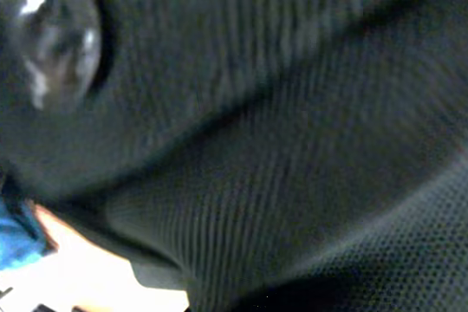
**In 3D, how far are the fingertips from the cloth at (10, 237)? Answer in centimetres. Digits only.**
29.0

